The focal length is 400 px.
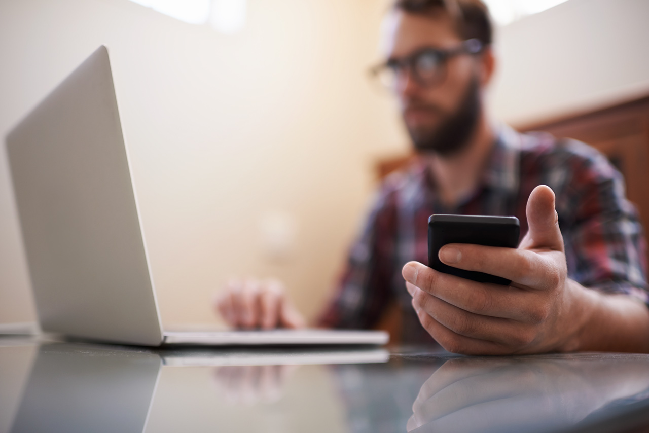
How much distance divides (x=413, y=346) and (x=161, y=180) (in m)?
0.81

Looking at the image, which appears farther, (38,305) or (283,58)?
(283,58)

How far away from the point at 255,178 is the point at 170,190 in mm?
314

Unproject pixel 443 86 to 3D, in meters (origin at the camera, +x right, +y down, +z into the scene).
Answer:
(0.31, -0.34, 1.06)

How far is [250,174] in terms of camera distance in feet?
4.45

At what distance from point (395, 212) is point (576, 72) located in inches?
24.2

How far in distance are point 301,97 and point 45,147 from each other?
1.22 m

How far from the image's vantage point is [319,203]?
5.13 feet

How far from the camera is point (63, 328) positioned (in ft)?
1.63

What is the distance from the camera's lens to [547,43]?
1149 mm

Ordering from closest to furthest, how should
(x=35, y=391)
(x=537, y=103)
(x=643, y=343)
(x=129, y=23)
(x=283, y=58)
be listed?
1. (x=35, y=391)
2. (x=643, y=343)
3. (x=129, y=23)
4. (x=537, y=103)
5. (x=283, y=58)

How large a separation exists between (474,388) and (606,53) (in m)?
1.08

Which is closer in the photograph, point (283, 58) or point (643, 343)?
point (643, 343)

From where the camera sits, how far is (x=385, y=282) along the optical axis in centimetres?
121

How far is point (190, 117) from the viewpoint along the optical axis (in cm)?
117

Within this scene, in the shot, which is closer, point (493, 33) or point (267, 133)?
point (493, 33)

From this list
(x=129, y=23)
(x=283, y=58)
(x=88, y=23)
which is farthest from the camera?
(x=283, y=58)

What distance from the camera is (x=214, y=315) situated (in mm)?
1204

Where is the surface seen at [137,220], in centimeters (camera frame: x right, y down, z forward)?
(-15, 0, 31)

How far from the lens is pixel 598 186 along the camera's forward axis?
77cm

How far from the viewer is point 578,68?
108cm

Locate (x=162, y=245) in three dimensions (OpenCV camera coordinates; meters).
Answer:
(-0.45, 0.08, 1.10)

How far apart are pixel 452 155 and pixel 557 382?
97 cm
